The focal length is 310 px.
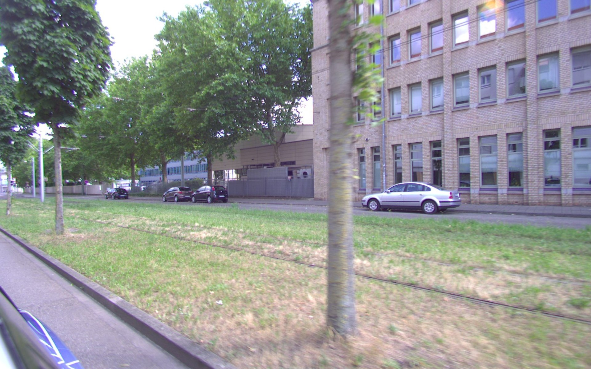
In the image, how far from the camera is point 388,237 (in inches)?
299

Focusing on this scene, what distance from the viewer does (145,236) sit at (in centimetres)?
892

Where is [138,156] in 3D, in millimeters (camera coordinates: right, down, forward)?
(-24579, -4297, 49562)

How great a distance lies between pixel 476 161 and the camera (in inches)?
646

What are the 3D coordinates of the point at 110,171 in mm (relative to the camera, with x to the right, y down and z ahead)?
(-30844, -1983, 52439)

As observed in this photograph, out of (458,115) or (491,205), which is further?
(458,115)

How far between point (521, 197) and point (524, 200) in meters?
0.17

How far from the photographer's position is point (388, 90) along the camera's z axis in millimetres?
2149

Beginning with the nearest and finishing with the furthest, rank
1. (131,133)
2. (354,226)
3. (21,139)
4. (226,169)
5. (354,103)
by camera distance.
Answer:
(354,103) → (354,226) → (21,139) → (131,133) → (226,169)

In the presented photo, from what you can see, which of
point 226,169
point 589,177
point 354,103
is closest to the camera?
point 354,103

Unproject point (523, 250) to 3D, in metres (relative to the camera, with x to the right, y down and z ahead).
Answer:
(4.42, 1.24, 5.83)

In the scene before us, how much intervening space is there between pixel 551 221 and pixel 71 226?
1602 cm

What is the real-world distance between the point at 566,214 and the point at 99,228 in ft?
57.7

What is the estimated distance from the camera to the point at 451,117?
17152mm

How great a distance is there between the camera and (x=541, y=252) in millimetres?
5590

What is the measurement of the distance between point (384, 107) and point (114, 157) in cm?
5400

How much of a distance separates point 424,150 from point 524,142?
4.69 meters

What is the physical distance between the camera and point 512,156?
1573 cm

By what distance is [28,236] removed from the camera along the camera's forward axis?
31.1 feet

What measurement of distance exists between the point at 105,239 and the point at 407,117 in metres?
16.9

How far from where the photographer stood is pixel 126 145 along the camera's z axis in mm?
40844

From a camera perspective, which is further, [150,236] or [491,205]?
[491,205]
